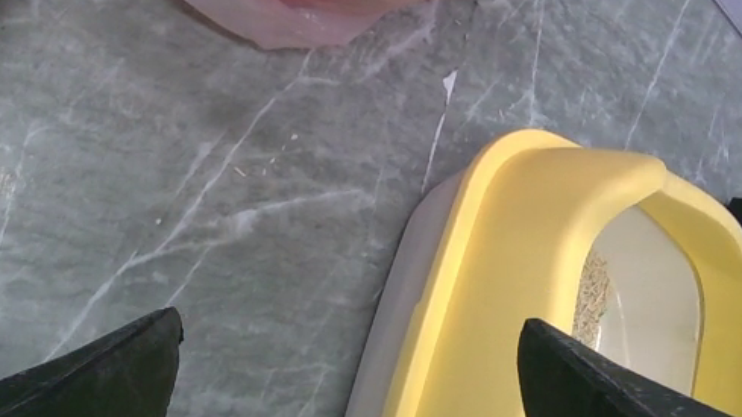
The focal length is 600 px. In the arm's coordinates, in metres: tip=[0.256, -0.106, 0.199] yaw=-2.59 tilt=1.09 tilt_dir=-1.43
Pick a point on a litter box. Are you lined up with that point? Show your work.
Litter box: at (701, 317)
Where the gripper would land if lowered vertically: (135, 310)
Gap right in the image ~ 0.396 m
Gap up in the image ~ -0.004 m
Image right, in the arm's axes = (cos(yaw), sin(yaw)) = (cos(-2.59), sin(-2.59)) = (-0.852, -0.524)
Image up, in the arm's axes = (-sin(yaw), cos(yaw)) = (0.524, -0.852)
Move = gap right * image right + gap up * image up = 0.396 * (-0.852, -0.524) + (-0.004) * (0.524, -0.852) = (-0.339, -0.204) m
Goal = tip + move = (0.256, -0.106) + (-0.339, -0.204) = (-0.083, -0.310) m
Length of the move = sqrt((-0.339)**2 + (-0.204)**2) = 0.396 m
Lined up (within 0.02 m)? 0.396 >= 0.02, so no
